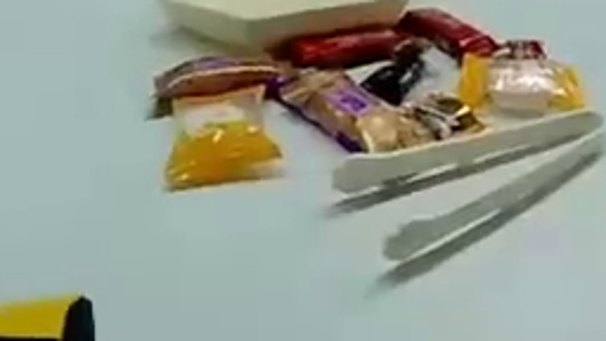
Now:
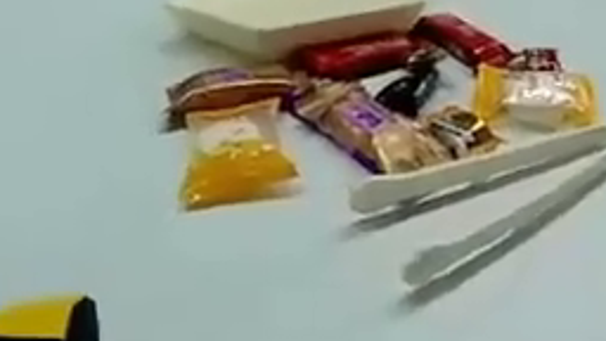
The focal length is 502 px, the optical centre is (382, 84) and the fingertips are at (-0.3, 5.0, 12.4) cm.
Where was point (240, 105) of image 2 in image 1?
[226, 92]
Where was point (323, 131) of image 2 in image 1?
[308, 118]
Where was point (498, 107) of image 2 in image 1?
[483, 94]
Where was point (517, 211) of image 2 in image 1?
[500, 190]
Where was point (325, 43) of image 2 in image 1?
[312, 35]
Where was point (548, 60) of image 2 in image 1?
[532, 50]
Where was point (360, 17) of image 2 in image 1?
[347, 9]
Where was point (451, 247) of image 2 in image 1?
[433, 222]
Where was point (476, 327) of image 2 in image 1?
[460, 304]
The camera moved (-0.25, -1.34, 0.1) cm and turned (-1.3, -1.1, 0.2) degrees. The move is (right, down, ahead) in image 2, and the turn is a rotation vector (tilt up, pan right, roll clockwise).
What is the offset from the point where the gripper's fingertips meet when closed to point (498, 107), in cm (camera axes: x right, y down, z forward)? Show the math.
Same point in image 1: (483, 94)
Lens distortion: small
Without the rotation = (483, 94) rotated by (1.3, 1.1, -0.2) degrees = (493, 82)
Disparity in y = 82 - 107 = -25 px
Pixels from centre = 82 - 84 = -2 px
Depth = (focal length × move down - pixels from centre × move ahead) / disparity = (502 × (-1.34) - (-2) × 0.1) / (-25) = (-672.68 - (-0.2)) / (-25) = -672.48 / (-25) = 26.9 cm
Right of the camera = (x - centre x) × depth / focal length = (498 - 382) × 26.9 / 502 = 6.2 cm
Down from the camera = (y - centre y) × depth / focal length = (107 - 84) × 26.9 / 502 = 1.2 cm
Offset = (right, down, depth) - fingertips = (6.2, 1.2, 26.9) - (-0.3, 5.0, 12.4) = (6.5, -3.8, 14.5) cm
Between the fingers? no
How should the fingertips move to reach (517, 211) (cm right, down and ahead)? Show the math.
Same point in image 1: (500, 190)
Lens distortion: too large to triangulate
Estimated depth ≈ 19.6 cm
Right of the camera ≈ 5.5 cm
Down from the camera ≈ 5.2 cm
Offset = (right, down, depth) - fingertips = (5.5, 5.2, 19.6) - (-0.3, 5.0, 12.4) = (5.8, 0.2, 7.2) cm
Between the fingers? no
